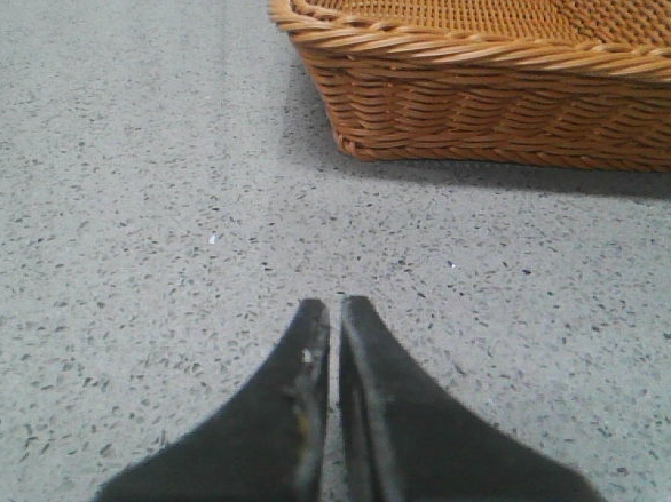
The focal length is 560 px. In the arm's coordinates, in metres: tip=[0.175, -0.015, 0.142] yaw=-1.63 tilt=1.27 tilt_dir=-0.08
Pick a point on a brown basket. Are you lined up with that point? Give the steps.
Brown basket: at (535, 58)
Spot straight below the gripper: (313, 461)
Gap right in the picture ≈ 0.068 m
Gap up in the picture ≈ 0.117 m
Picture right, in the arm's axes = (cos(yaw), sin(yaw)) = (cos(-1.63), sin(-1.63)) = (-0.059, -0.998)
Picture up, in the arm's axes = (-sin(yaw), cos(yaw)) = (0.998, -0.059)
Move = gap right · picture right + gap up · picture up = 0.068 · (-0.059, -0.998) + 0.117 · (0.998, -0.059) = (0.113, -0.075) m
Target = tip + move = (0.175, -0.015) + (0.113, -0.075) = (0.288, -0.090) m
Length of the move = √(0.113² + (-0.075)²) = 0.136 m
Lined up (within 0.02 m)? 0.136 ≥ 0.02, so no
